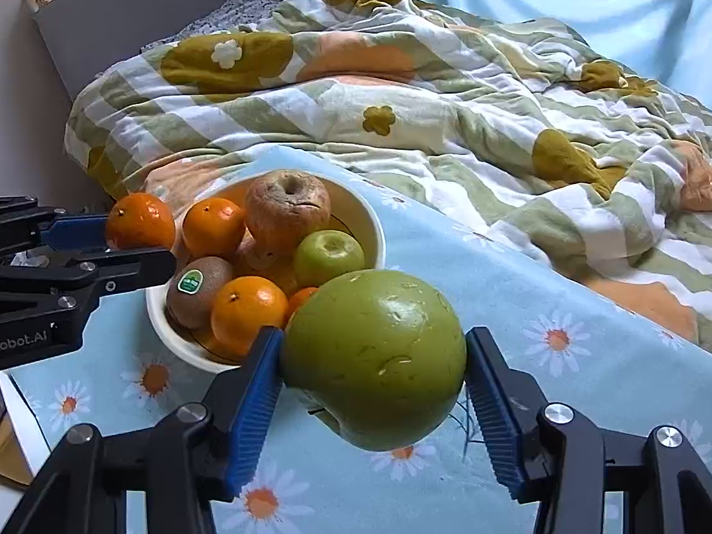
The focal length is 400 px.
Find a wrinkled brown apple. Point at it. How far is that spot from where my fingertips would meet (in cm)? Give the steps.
Where the fingertips would meet: at (374, 346), depth ≈ 12.9 cm
Wrinkled brown apple: at (286, 205), depth ≈ 28.8 cm
Ahead = object depth - fingertip depth = 28.8 - 12.9 = 15.9 cm
Right of the fingertips ≈ -6.4 cm
Down from the fingertips ≈ -6.0 cm
Straight-line distance = √(ahead² + right² + down²) = √(15.9² + (-6.4)² + (-6.0)²) = 18.2 cm
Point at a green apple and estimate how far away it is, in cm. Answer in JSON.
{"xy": [376, 350], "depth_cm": 9.5}
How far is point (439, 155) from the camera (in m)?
0.705
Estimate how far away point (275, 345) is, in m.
0.108
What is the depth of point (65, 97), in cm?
89.0
